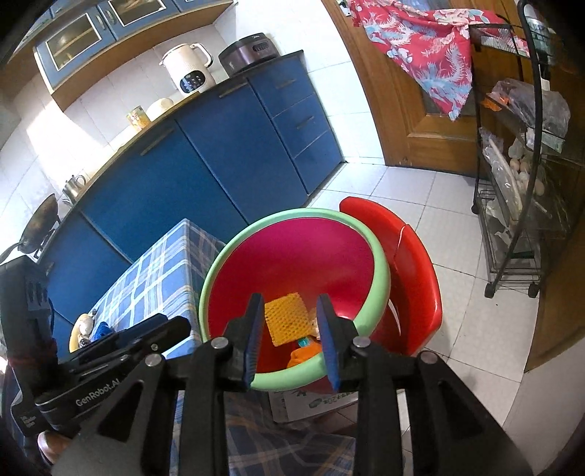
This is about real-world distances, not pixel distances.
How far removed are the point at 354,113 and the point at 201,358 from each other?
129.2cm

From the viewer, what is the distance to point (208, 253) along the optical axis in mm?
459

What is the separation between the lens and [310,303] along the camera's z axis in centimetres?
42.3

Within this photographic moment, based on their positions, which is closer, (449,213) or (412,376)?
(412,376)

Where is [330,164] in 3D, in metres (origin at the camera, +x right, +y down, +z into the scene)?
(0.238, -0.469, 1.289)

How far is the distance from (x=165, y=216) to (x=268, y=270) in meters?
0.565

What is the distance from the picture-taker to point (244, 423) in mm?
178

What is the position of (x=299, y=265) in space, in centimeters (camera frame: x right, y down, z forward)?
(1.4, 3.9, 38.2)

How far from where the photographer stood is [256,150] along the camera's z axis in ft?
3.033

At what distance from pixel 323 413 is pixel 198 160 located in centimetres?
86.4

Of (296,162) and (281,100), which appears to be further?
(296,162)

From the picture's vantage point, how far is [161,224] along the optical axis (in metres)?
0.722

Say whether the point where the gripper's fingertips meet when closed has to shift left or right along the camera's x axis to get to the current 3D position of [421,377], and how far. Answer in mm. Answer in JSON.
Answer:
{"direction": "right", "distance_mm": 43}

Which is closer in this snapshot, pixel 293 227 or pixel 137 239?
pixel 293 227

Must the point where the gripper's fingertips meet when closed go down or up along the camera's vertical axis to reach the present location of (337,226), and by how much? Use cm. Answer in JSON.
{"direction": "up", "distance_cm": 5.9}

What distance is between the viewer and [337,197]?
118.4 centimetres

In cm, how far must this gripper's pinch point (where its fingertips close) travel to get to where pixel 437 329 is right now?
18.8

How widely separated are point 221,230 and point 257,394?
71.1cm

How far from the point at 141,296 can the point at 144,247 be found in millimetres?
449

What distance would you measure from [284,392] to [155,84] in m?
1.514

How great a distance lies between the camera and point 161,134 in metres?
0.631

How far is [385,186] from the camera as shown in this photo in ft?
3.508

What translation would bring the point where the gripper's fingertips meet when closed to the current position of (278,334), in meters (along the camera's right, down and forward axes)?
(-0.022, 0.124, 0.241)

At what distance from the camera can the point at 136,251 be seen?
0.673m

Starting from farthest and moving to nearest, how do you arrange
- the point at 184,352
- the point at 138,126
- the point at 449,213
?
the point at 449,213, the point at 138,126, the point at 184,352

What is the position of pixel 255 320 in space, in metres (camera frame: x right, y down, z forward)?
(-0.016, 0.035, 0.096)

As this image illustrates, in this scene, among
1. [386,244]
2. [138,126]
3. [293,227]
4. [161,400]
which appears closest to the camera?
[161,400]
